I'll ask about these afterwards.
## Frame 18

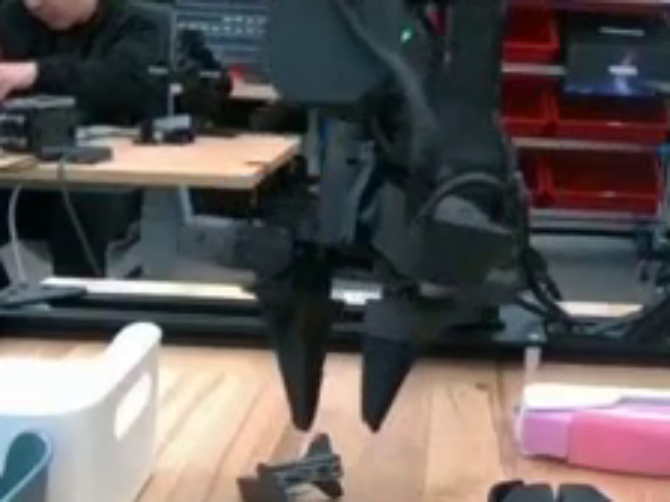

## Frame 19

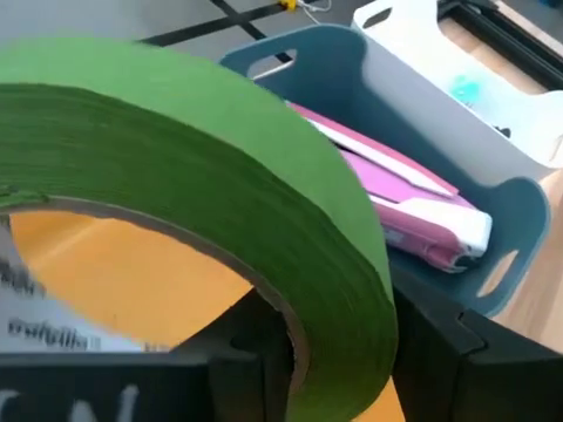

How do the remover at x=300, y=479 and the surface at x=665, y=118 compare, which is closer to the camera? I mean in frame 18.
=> The remover at x=300, y=479
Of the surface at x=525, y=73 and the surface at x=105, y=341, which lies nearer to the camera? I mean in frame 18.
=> The surface at x=105, y=341
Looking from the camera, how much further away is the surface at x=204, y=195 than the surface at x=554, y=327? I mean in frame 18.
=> 1.64 metres
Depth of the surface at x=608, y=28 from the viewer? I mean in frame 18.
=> 4.31 metres
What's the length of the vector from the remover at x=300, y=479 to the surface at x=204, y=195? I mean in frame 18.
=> 1.92 metres
